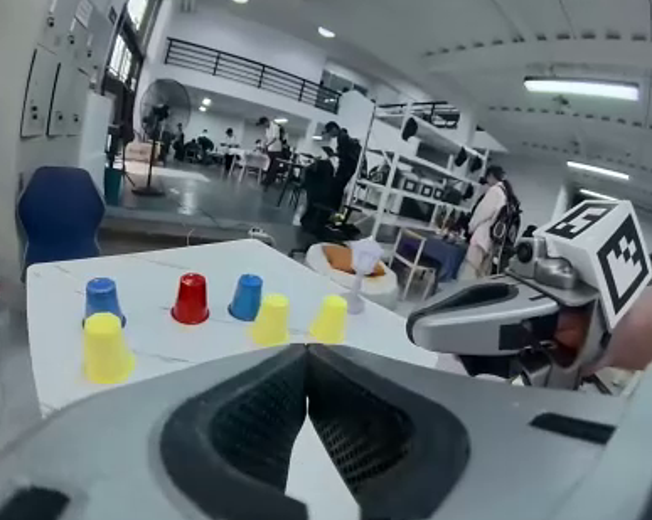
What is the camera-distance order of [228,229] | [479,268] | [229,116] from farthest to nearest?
[229,116]
[228,229]
[479,268]

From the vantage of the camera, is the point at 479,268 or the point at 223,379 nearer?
the point at 223,379

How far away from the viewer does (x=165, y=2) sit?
305.7 cm

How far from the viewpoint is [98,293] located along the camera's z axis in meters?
0.302

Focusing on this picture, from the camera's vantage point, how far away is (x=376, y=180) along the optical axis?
289.6cm

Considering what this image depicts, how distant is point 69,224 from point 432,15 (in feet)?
11.437

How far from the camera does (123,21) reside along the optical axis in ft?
7.204

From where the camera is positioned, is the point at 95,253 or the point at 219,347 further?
the point at 95,253

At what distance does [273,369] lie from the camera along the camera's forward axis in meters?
0.087

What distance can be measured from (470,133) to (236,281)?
469.3 centimetres

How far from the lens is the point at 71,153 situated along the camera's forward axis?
1.159 m

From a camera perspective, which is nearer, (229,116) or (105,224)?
(105,224)

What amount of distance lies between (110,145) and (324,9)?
301.4 cm

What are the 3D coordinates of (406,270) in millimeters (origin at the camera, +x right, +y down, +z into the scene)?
(884, 122, 2765)

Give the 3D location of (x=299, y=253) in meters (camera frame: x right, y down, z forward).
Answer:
(-0.299, -0.072, 2.825)

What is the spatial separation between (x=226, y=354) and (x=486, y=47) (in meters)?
3.573

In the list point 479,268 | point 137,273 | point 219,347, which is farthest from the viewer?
point 479,268

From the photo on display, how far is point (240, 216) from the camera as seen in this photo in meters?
3.044

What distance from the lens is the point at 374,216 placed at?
2.927 meters

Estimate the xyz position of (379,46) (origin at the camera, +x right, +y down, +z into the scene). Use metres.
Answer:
(0.723, -2.579, 2.441)

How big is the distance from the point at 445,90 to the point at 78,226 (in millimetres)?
4512

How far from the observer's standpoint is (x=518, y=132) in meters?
4.141

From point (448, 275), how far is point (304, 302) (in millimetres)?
2185
